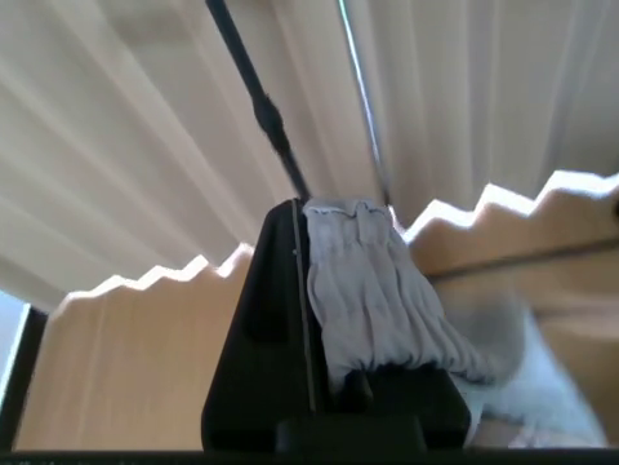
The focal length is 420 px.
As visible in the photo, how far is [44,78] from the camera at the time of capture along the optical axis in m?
0.77

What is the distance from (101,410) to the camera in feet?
4.15

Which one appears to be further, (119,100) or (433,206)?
(433,206)

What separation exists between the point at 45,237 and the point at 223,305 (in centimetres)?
58.8

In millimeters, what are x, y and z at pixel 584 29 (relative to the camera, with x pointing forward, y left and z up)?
(794, -495, 368)

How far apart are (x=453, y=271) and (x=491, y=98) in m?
0.49

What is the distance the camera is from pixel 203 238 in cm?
129.4

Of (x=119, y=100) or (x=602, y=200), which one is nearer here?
(x=119, y=100)

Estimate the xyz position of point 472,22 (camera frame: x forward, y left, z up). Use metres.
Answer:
(0.761, -0.286, 0.370)

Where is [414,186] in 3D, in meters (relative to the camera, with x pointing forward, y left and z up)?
(1.137, -0.274, 0.121)

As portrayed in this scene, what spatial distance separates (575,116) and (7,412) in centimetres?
182.2

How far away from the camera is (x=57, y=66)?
0.75 m

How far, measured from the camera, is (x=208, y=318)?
133.0 cm

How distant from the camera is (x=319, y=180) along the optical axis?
1097 mm

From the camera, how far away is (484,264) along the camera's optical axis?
1.19 metres

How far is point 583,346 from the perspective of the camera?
3.393 ft

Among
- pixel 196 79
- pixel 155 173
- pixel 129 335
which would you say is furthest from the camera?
pixel 129 335

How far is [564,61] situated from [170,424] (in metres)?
1.30

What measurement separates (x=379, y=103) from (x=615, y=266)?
2.417ft

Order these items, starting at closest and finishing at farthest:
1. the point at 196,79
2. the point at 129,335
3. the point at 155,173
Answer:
the point at 196,79
the point at 155,173
the point at 129,335

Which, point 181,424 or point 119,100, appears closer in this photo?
point 119,100

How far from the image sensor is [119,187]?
1.07 metres

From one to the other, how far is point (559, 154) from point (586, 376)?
52.7 cm
